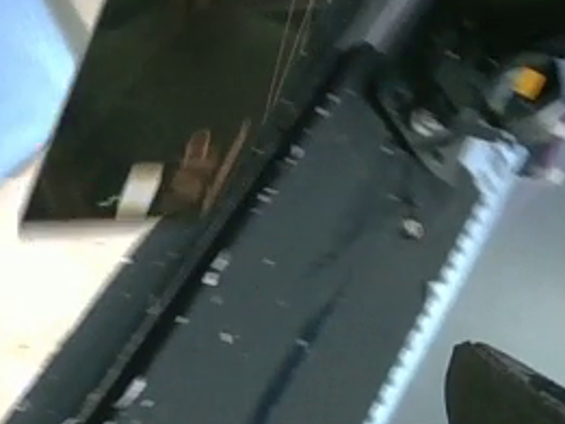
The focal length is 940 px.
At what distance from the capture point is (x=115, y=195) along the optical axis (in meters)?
0.192

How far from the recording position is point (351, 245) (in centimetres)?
44.2

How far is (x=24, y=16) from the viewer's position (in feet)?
1.038

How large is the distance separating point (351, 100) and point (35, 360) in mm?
201

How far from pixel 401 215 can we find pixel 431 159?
3.5cm

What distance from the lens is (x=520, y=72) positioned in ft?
1.762

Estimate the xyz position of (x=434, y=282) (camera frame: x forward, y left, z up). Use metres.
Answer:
(0.484, -0.075, -0.036)

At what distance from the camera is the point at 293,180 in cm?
42.0

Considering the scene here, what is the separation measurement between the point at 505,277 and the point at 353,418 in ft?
0.467

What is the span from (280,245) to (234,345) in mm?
50

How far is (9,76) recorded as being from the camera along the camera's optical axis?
312 mm

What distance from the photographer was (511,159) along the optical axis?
54.2cm

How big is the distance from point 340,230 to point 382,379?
2.96 inches

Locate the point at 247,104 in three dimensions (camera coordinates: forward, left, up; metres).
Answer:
(0.190, 0.008, 0.021)

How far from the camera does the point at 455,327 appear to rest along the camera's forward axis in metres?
0.497

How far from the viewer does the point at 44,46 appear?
1.056 ft

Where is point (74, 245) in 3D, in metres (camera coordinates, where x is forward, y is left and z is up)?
(0.341, 0.077, -0.012)

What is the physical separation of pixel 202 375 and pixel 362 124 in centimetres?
14.8
